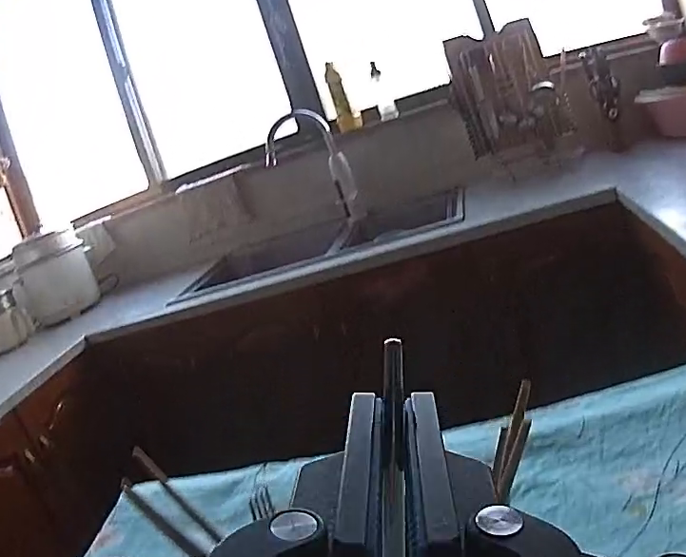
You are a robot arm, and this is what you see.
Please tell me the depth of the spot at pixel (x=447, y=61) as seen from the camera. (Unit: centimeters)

155.0 cm

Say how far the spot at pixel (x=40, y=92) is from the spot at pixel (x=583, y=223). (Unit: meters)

2.115 m

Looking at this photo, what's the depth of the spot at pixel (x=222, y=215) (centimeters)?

190.8 cm

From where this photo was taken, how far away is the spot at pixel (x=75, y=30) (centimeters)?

201.1 cm

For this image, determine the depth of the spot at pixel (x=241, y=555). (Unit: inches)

3.0 in

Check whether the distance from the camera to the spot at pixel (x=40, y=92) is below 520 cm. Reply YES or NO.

YES

